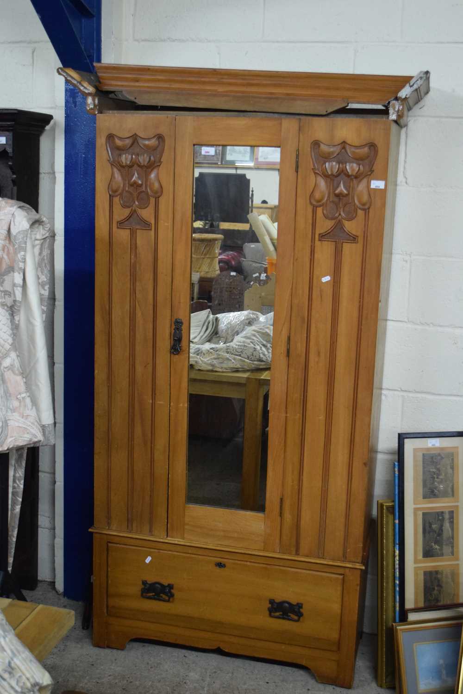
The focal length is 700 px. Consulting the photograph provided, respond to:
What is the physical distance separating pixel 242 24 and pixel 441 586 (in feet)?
6.71

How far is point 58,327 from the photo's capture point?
2744mm

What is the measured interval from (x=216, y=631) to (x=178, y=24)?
2117mm

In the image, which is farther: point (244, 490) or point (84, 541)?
point (84, 541)

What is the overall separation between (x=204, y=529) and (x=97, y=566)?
420 millimetres

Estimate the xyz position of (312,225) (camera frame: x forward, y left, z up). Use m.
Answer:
(2.09, -0.24, 0.36)

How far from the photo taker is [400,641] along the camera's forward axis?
2266 millimetres

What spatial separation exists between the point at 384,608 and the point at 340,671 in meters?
0.25

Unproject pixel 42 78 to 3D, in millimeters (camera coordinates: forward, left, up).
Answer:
(2604, 701, 998)

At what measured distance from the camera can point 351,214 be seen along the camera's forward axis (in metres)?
2.06

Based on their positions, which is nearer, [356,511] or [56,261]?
[356,511]

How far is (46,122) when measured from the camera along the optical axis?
257 centimetres

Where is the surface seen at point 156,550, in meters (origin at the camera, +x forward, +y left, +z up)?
(2.38, 0.25, -0.69)

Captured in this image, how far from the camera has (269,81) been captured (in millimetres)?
2006

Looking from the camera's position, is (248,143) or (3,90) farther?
(3,90)

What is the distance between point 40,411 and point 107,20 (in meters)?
1.38

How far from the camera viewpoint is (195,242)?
2.17 metres

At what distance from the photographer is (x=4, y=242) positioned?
2102 millimetres

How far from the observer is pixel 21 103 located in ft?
8.68

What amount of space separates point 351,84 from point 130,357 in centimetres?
107

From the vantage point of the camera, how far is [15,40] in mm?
2615
